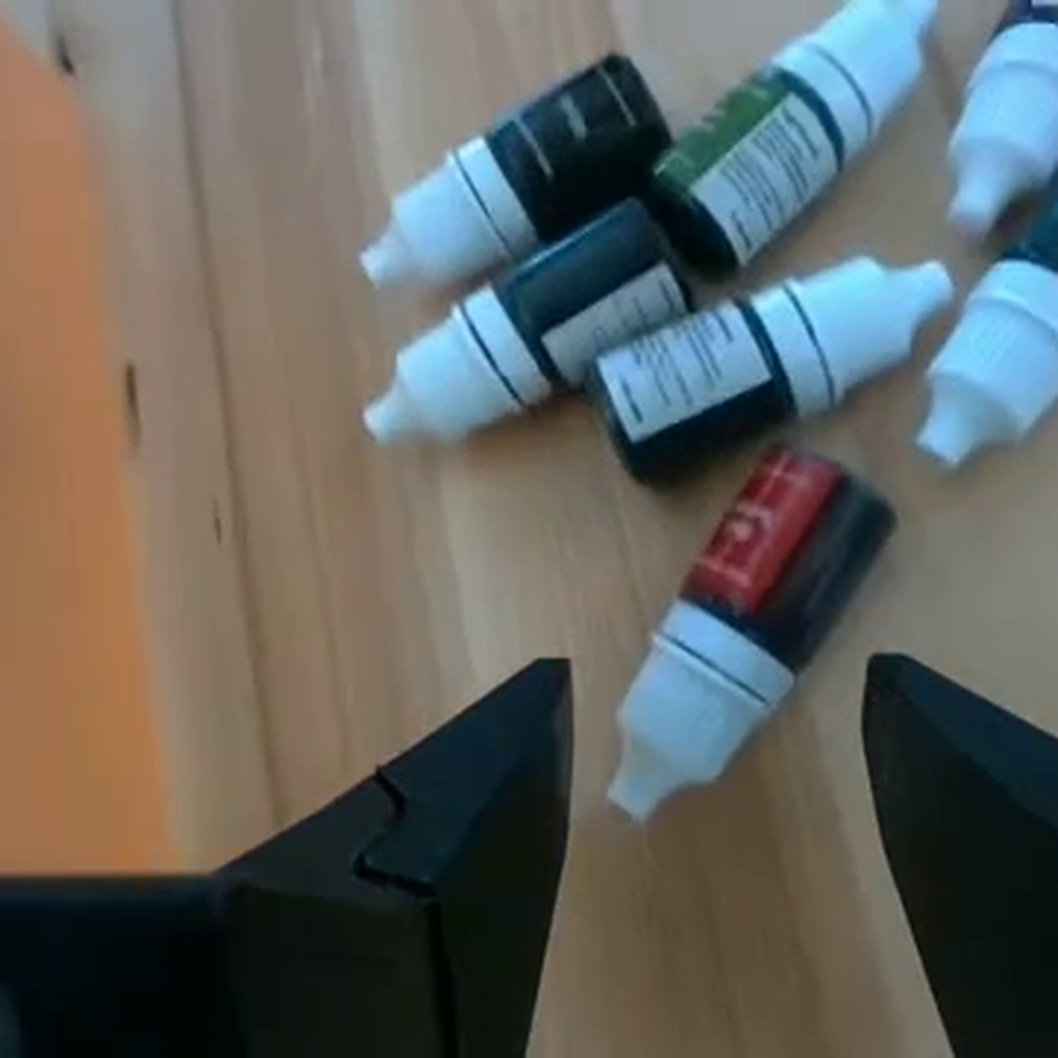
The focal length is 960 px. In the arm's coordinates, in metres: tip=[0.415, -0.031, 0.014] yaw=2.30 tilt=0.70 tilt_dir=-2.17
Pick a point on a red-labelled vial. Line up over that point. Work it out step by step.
Red-labelled vial: at (750, 601)
Spot straight below the gripper: (727, 705)
Error right in the image ~ 0.004 m
Error up in the image ~ 0.012 m
Image right, in the arm's axes = (cos(yaw), sin(yaw)) = (cos(2.30), sin(2.30)) = (-0.666, 0.746)
Image up, in the arm's axes = (-sin(yaw), cos(yaw)) = (-0.746, -0.666)
Move = error right * image right + error up * image up = 0.004 * (-0.666, 0.746) + 0.012 * (-0.746, -0.666) = (-0.012, -0.005) m
Target = tip + move = (0.415, -0.031) + (-0.012, -0.005) = (0.403, -0.036) m
Length of the move = sqrt((-0.012)**2 + (-0.005)**2) = 0.013 m
Lined up before the move (within 0.02 m)? 0.013 < 0.02, so yes
